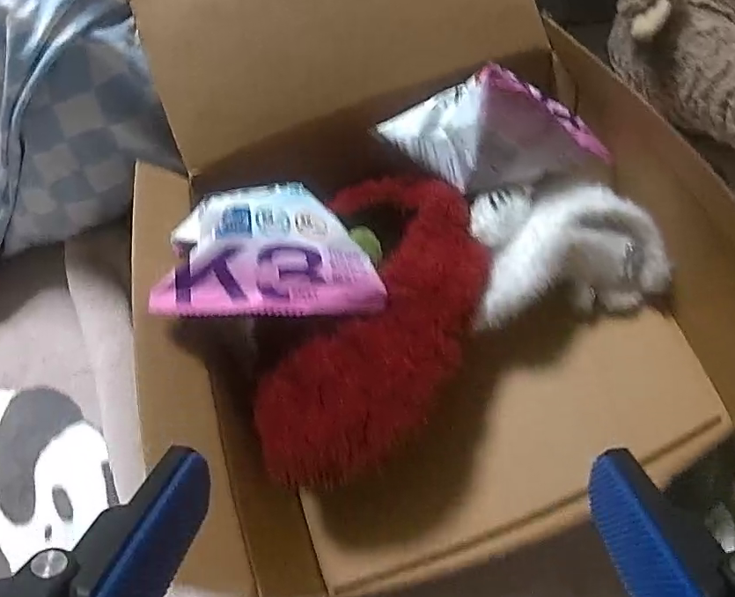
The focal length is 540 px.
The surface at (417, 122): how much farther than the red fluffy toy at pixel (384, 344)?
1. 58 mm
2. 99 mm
1

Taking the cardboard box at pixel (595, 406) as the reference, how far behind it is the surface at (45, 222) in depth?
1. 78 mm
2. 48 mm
1

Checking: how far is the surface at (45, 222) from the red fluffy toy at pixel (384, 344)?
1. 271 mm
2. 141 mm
1

